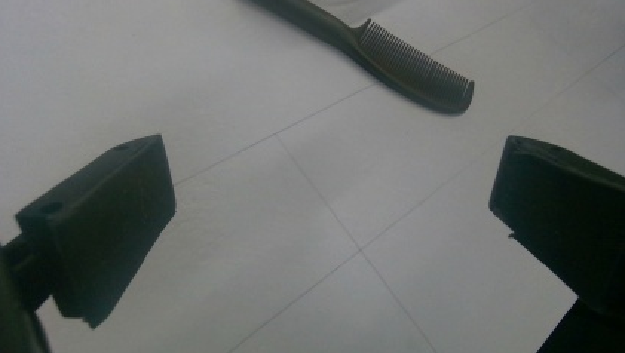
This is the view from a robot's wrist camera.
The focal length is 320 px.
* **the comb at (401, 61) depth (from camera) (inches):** 10.2
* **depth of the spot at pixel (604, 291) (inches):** 2.5
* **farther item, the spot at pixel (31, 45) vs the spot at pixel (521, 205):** spot at pixel (31, 45)
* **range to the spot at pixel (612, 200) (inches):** 2.4
